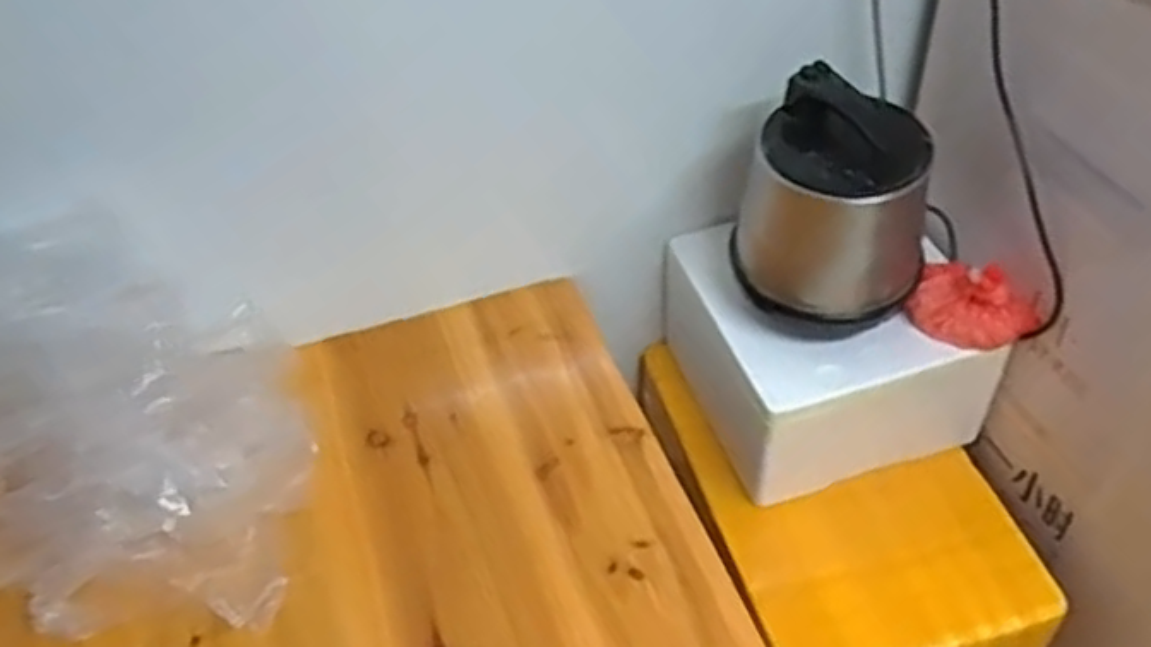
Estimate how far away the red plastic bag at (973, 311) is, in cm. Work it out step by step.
Endpoints: (905, 308), (1040, 314)
True span ≈ 13.6 cm
Apparent span = √((1040 - 905)² + (314 - 308)²) = 135 px
Focal length ≈ 1030 px
Depth = focal length × true span / apparent span = 1030 × 13.6 / 135 = 103.8 cm
